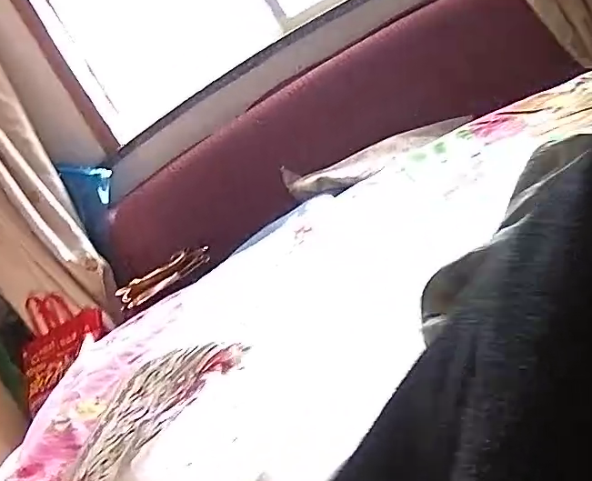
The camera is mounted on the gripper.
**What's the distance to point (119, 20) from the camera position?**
227.9 cm.

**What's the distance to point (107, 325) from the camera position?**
207.1 cm.

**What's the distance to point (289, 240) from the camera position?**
109.1 cm.

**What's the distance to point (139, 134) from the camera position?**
223.5 cm.

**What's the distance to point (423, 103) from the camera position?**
199.3 cm.

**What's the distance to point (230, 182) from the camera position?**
210.2 cm.

